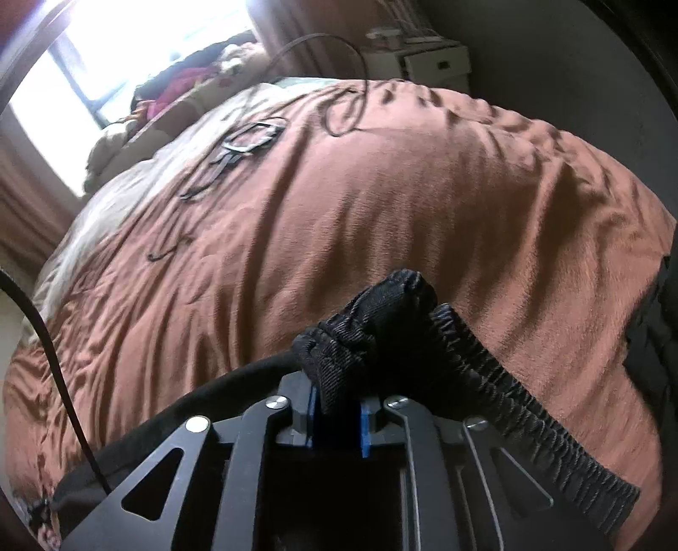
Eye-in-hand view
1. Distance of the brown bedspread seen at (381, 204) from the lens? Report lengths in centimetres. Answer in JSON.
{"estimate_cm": 17.7}
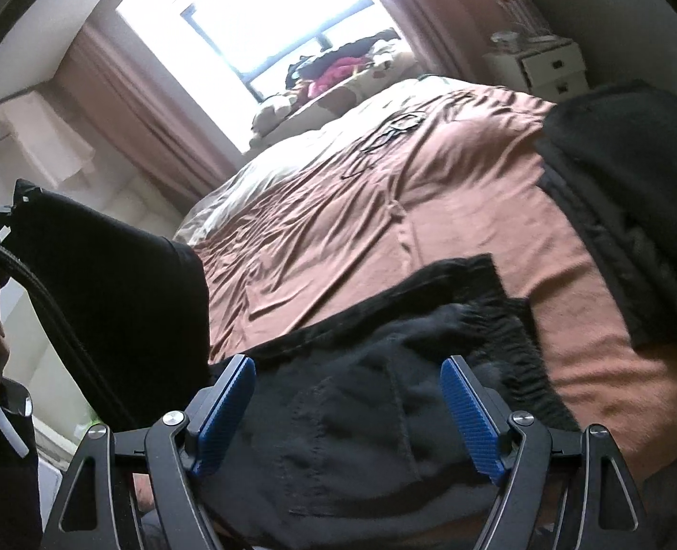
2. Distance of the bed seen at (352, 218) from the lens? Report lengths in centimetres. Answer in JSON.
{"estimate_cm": 55.4}
